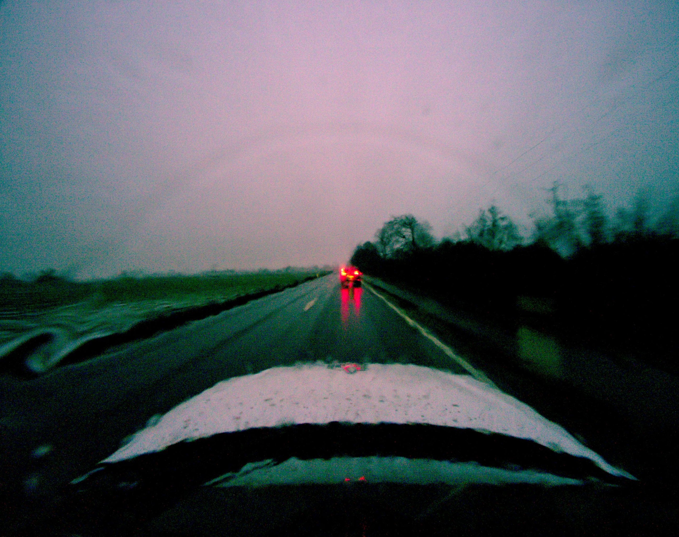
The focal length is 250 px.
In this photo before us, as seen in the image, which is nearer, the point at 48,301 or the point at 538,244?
the point at 538,244

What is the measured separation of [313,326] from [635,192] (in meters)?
37.1

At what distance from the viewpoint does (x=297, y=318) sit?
8073 mm

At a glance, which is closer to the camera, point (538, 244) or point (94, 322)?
point (94, 322)

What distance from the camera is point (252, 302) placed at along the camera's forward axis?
13.3 metres

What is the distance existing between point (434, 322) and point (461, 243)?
34.4 ft

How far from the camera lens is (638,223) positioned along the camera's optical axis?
77.5ft

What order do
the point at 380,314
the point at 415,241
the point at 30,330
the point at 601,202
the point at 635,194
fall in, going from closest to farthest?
the point at 380,314 → the point at 30,330 → the point at 635,194 → the point at 601,202 → the point at 415,241

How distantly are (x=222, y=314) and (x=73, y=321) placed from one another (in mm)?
12595

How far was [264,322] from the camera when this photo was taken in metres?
7.80

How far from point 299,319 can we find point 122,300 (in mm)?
29641

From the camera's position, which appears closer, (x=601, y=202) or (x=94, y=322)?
(x=94, y=322)

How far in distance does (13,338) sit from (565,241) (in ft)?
133

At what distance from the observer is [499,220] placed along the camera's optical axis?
5097 centimetres

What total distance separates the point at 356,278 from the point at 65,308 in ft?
81.6

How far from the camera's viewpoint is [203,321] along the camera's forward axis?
28.1 ft

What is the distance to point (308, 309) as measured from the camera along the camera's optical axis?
398 inches

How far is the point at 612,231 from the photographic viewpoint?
75.4 feet

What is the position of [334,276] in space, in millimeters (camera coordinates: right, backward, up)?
(-849, -22033, -793)

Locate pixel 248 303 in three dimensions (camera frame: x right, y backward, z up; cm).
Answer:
(-495, -1310, -185)

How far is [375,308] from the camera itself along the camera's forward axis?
9667 mm

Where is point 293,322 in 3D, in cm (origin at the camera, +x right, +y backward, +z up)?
(-147, -732, -157)

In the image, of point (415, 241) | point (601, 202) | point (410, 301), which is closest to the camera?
point (410, 301)
